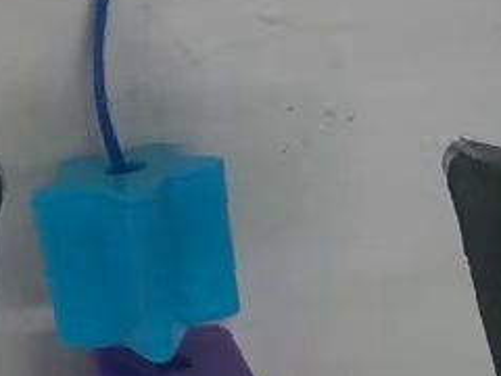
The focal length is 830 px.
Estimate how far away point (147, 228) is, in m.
0.132
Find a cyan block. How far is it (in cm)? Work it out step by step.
Pixel: (140, 257)
Edge pixels: (126, 173), (160, 363)
Size in pixels = √((160 − 126)² + (363 − 173)²) = 193 px
Actual size ≈ 3.2 cm
Distance = focal length × actual size / size in pixels = 830 × 3.2 / 193 = 13.8 cm
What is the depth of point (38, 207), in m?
0.135
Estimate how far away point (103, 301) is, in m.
0.135
